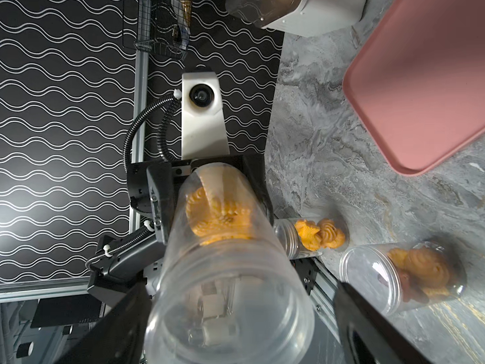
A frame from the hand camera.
For the slowest grab of the jar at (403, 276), should the gripper parked at the left or right edge of the picture be used? Left
If a plan requires the jar to be right of the gripper in the camera view, is that requirement met? Yes
